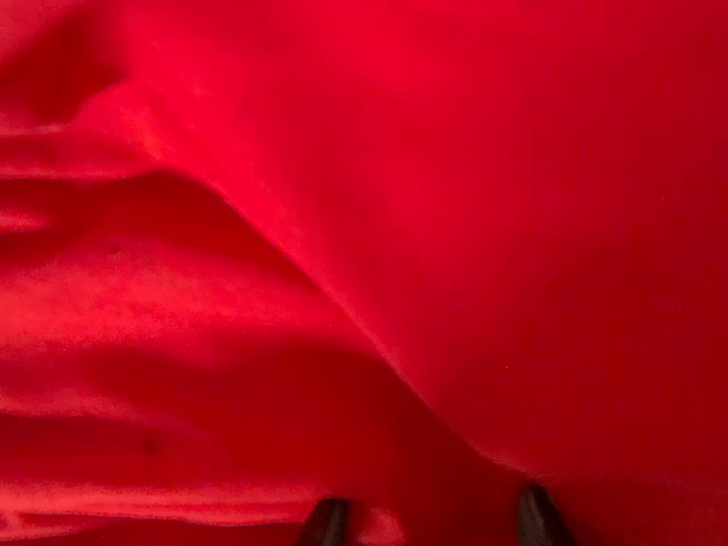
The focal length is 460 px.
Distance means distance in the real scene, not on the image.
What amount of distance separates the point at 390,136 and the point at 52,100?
5.6cm

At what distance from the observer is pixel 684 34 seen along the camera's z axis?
6.5 cm

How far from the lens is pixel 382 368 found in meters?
0.09

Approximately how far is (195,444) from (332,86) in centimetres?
6.9

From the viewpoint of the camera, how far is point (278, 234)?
0.285 ft

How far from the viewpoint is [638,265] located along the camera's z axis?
7.4 cm

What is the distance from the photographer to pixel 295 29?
0.08 metres

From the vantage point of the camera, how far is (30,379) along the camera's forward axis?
0.11 metres

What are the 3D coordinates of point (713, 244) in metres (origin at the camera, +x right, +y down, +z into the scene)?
(0.060, -0.004, 0.068)

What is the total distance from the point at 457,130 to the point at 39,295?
0.271ft

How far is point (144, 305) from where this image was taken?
3.75 inches

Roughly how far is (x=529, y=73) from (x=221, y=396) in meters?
0.08

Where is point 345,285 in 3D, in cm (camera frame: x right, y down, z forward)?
(-0.3, 0.2, 8.7)

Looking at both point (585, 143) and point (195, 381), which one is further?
point (195, 381)

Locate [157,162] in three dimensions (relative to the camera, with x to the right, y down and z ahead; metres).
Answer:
(-0.036, -0.019, 0.089)

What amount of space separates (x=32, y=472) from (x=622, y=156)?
0.419 feet

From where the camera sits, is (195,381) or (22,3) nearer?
(22,3)

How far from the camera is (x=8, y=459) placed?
111 mm

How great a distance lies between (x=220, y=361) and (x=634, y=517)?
85 mm

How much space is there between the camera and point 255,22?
3.06 inches

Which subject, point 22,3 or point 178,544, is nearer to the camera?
point 22,3
